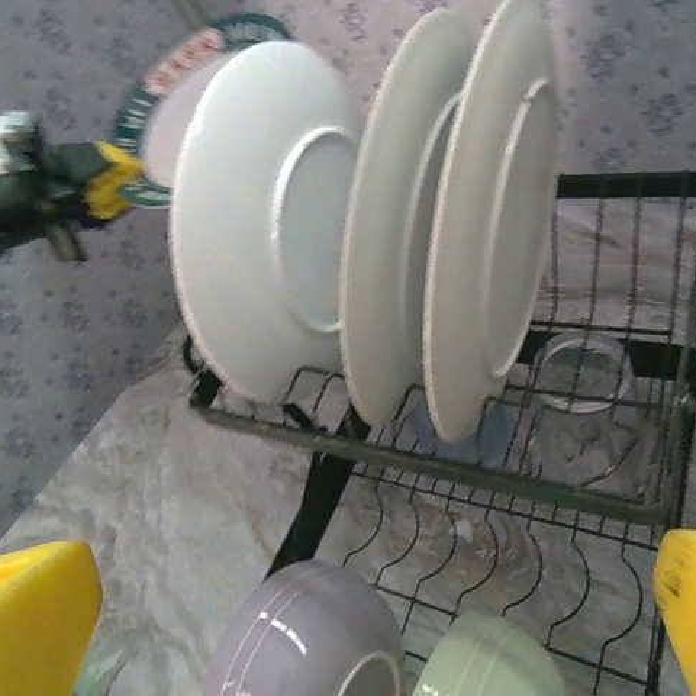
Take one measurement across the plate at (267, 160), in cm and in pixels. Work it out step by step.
Real size ≈ 18.2 cm
Opposite edges: (245, 397), (277, 41)
Apparent size = √((277 - 245)² + (397 - 41)²) = 357 px
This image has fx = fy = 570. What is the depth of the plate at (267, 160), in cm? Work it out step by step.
Depth = focal length × real size / apparent size = 570 × 18.2 / 357 = 29.1 cm
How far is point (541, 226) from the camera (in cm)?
30.2
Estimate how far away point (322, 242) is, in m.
0.31
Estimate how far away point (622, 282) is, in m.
0.59
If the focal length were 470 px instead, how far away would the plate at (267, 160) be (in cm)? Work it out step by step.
Depth = focal length × real size / apparent size = 470 × 18.2 / 357 = 24.0 cm
